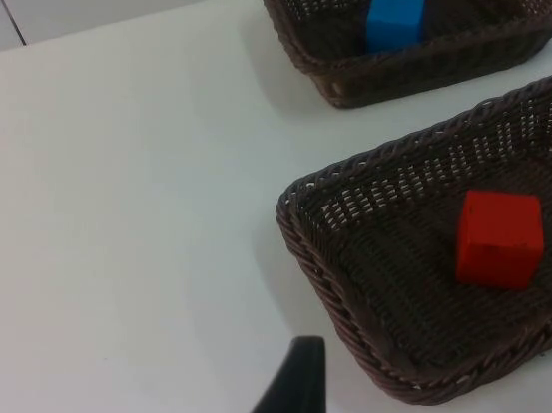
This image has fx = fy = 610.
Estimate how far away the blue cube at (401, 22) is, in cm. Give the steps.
Physical size ≈ 5.2 cm
Edge pixels: (366, 20), (422, 24)
Apparent size = sqrt((422 - 366)^2 + (24 - 20)^2) = 56 px
Distance from the camera = focal length * physical size / apparent size = 610 * 5.2 / 56 = 56.6 cm
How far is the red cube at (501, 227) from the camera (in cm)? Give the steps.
Physical size ≈ 6.9 cm
Edge pixels: (496, 287), (504, 192)
Apparent size = sqrt((504 - 496)^2 + (287 - 192)^2) = 95 px
Distance from the camera = focal length * physical size / apparent size = 610 * 6.9 / 95 = 44.3 cm
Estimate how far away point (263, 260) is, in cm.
48.9
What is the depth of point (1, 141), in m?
0.601
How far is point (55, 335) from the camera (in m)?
0.456
